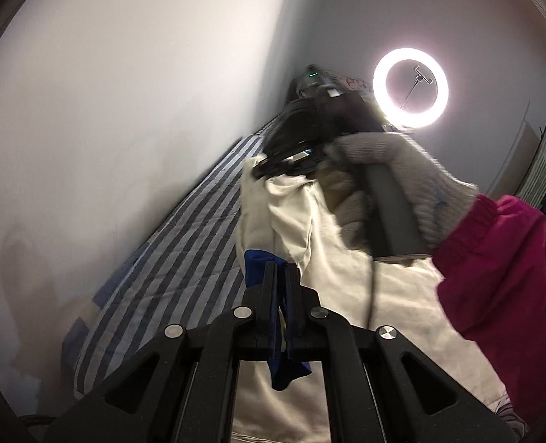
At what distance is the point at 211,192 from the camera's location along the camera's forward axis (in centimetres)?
39.8

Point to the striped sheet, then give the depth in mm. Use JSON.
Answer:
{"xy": [178, 266], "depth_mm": 268}

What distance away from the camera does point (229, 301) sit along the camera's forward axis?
25.3cm

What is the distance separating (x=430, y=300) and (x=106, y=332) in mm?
487

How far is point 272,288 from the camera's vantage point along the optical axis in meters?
0.098

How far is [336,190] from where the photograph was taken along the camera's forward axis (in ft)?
0.618

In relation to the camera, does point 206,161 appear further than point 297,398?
Yes

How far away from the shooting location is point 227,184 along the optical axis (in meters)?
0.428

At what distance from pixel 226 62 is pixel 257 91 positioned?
25.7cm

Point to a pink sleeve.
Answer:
(511,291)

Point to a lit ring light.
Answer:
[410,81]

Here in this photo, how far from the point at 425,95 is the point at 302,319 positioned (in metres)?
0.751

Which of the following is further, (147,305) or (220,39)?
(220,39)

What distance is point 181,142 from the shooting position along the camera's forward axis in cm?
33.6

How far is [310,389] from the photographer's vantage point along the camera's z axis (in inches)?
7.48

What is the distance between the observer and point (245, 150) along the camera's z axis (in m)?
0.564

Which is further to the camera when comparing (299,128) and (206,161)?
(206,161)

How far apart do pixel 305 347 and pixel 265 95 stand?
2.604 feet

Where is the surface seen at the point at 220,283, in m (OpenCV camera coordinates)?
(-0.067, 0.078, 0.268)

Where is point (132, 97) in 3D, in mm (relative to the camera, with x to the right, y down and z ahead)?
(-162, -139, 185)
